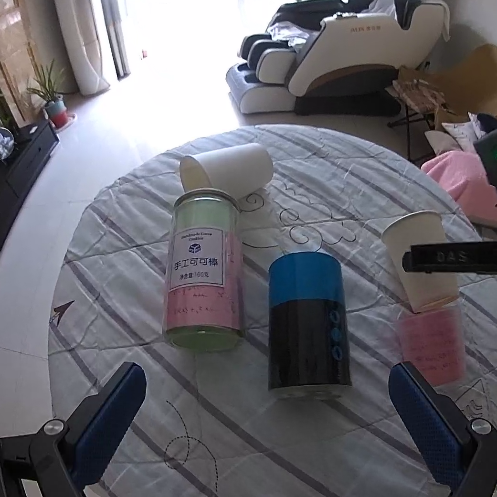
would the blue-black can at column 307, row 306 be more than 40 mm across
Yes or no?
yes
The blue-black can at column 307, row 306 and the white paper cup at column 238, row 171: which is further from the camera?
the white paper cup
